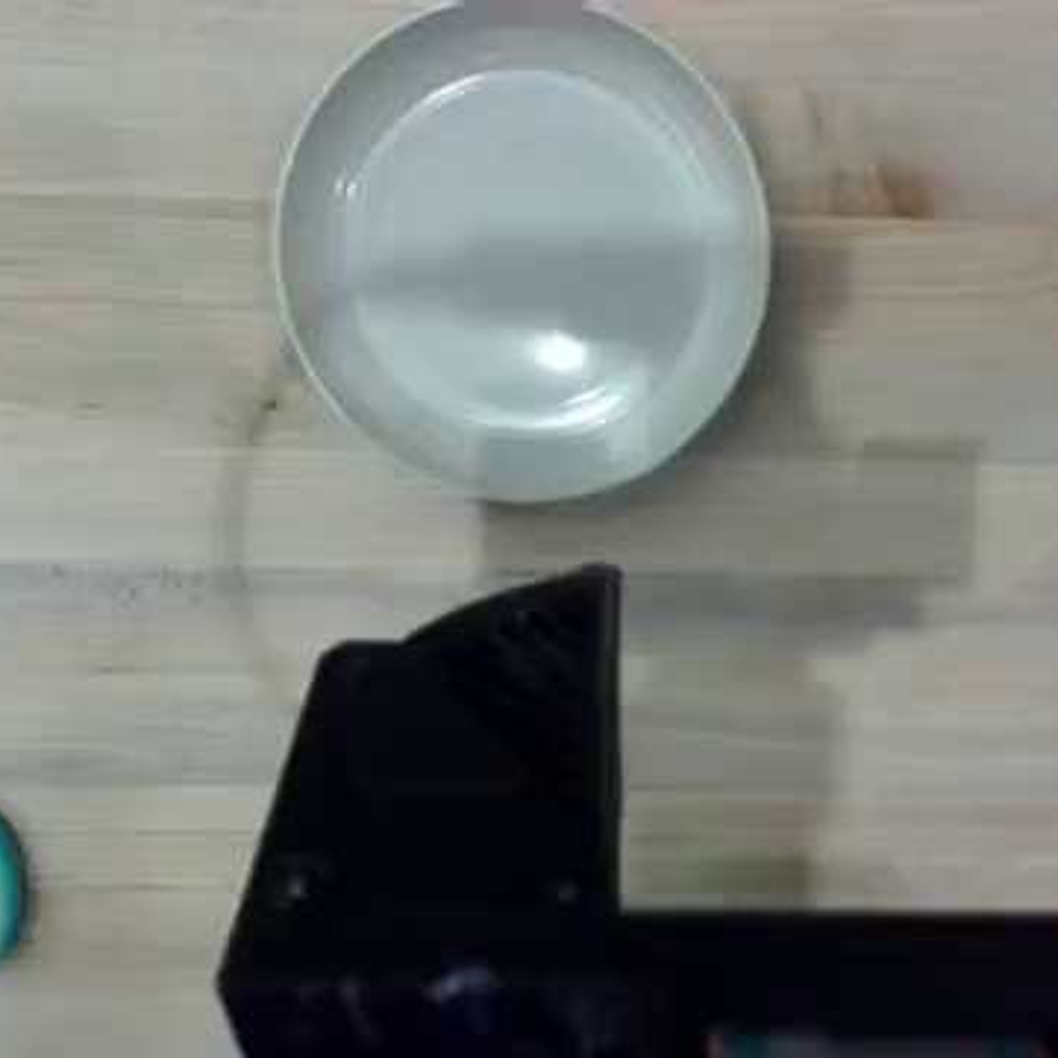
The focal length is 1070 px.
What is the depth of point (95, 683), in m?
0.427
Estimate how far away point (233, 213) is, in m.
0.399
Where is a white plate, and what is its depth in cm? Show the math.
Location: (521, 207)
Opposite edges: (298, 144), (748, 348)
Apparent size = √((748 − 298)² + (348 − 144)²) = 494 px
Real size ≈ 18.4 cm
Depth = focal length × real size ÷ apparent size = 1070 × 18.4 ÷ 494 = 39.9 cm
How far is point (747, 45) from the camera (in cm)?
39.6
